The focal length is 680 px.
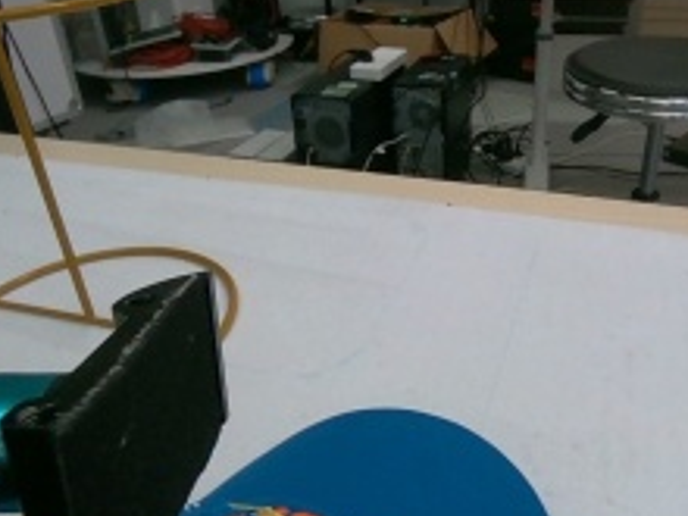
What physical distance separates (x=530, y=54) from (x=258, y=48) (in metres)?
1.214

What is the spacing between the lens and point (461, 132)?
6.474 feet

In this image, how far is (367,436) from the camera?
268 mm

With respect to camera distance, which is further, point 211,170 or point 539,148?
point 539,148

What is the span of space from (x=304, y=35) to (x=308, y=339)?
3251mm

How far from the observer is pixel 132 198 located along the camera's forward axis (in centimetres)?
54.2

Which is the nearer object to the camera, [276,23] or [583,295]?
[583,295]

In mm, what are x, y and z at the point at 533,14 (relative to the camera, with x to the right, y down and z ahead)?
(792, -1016, 2792)

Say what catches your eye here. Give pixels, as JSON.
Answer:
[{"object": "stand", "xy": [23, 107]}]

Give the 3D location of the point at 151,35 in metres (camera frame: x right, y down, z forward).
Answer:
(-0.831, -0.972, 3.120)

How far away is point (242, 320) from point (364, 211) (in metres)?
0.145

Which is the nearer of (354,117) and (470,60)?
(354,117)

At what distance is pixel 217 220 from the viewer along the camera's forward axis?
0.499 metres

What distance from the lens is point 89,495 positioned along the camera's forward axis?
6.8 cm

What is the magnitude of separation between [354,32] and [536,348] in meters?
2.578

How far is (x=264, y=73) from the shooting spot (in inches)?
123.85

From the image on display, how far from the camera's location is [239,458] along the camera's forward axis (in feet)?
0.972

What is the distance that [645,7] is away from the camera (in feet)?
6.997
